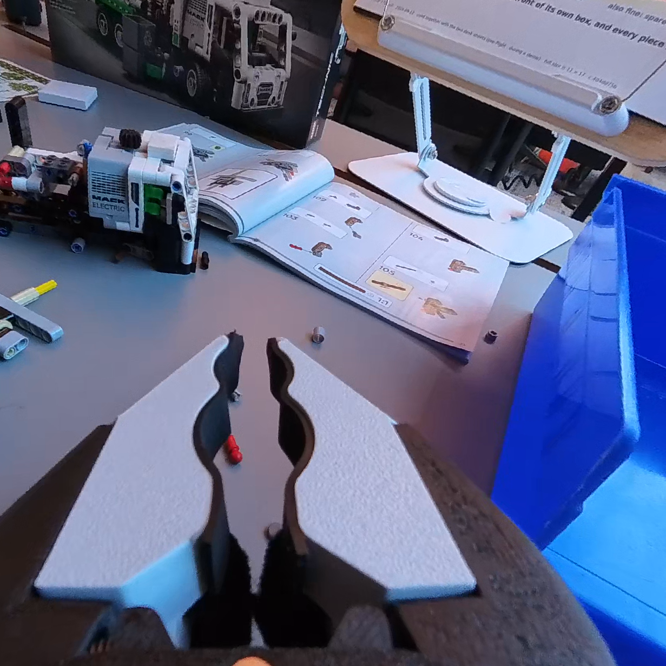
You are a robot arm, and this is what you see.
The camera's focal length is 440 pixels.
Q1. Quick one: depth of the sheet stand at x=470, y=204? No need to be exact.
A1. 0.52 m

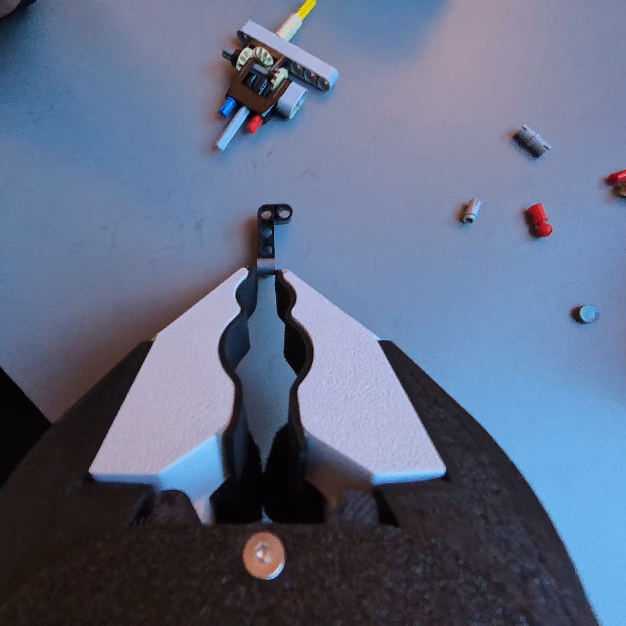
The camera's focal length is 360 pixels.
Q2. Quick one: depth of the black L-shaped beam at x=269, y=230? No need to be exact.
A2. 0.16 m

